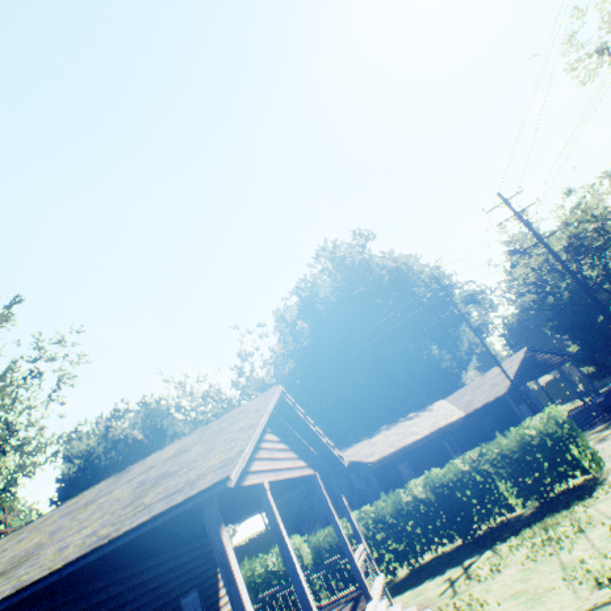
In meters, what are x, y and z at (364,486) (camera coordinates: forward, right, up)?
(30.19, 4.01, -12.66)

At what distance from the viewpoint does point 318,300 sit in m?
63.2

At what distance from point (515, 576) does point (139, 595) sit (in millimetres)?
9790

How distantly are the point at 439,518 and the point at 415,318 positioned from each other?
140 feet

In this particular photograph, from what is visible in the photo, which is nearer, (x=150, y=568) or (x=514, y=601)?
(x=514, y=601)

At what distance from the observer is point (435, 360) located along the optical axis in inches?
1927

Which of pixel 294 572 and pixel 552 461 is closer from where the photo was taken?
pixel 294 572

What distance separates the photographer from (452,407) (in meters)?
37.2

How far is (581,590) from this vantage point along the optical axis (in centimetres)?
921

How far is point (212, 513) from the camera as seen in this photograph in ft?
19.7

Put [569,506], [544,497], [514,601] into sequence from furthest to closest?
[544,497]
[569,506]
[514,601]

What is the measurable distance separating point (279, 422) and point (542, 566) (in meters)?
7.63

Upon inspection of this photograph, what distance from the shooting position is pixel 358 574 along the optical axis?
11948 mm

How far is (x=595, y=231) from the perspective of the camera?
4065 centimetres

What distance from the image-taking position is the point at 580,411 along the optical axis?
108 feet

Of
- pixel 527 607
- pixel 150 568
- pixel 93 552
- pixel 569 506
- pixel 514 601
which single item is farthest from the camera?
pixel 569 506

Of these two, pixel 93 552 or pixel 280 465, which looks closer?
pixel 93 552

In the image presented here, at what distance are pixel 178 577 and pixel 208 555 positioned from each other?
222 centimetres

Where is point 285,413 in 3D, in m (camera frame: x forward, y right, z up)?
(12.49, -0.62, -3.17)

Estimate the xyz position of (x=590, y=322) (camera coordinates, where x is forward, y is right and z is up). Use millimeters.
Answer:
(56239, 36624, -2204)

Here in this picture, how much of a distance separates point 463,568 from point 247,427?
11.1 meters

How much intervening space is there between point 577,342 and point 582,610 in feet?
199

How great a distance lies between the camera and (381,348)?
5200cm
